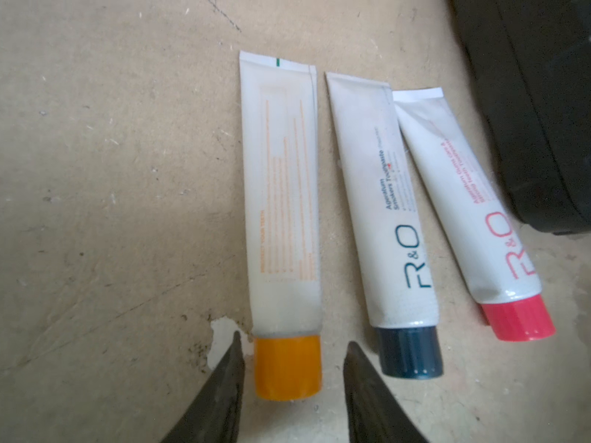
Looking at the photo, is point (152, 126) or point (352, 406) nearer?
point (352, 406)

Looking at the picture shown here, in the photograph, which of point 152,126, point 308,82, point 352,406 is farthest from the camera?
point 308,82

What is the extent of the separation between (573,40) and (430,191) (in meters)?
0.11

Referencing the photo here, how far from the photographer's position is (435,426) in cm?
13.0

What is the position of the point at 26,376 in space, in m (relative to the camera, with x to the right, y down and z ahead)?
(-0.101, 0.054, 0.094)

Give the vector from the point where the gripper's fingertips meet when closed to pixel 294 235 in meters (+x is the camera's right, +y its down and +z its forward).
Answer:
(-0.001, -0.044, 0.013)

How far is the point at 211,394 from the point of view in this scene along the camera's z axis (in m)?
0.07

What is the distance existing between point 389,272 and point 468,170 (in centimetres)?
9.1

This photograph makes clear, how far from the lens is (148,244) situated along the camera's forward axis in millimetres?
115

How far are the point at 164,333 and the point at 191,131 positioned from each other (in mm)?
94

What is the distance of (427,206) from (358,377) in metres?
0.12

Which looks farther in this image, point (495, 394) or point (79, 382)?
point (495, 394)

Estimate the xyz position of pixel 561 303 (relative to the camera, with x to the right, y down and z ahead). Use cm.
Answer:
(18.9, 5.4, 17.5)

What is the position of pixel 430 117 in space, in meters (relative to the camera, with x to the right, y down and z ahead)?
(0.095, -0.069, 0.173)

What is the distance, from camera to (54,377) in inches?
3.78

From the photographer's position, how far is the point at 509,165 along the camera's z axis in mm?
175

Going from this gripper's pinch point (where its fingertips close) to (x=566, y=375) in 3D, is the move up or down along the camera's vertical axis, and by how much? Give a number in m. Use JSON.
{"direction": "down", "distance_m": 0.044}

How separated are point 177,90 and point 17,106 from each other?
2.75 inches

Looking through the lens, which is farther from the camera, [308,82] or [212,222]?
[308,82]

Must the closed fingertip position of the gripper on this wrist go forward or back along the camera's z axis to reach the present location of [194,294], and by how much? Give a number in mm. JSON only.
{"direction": "forward", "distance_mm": 19}

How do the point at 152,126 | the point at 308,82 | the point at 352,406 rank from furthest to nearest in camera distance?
the point at 308,82, the point at 152,126, the point at 352,406

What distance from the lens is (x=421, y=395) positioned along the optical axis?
0.13 meters

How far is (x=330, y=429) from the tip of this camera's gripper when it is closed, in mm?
49

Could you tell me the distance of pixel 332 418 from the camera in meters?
0.12

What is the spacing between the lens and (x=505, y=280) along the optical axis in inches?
5.16

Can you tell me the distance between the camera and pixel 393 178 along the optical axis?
0.449 feet

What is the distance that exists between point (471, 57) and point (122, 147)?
0.861 feet
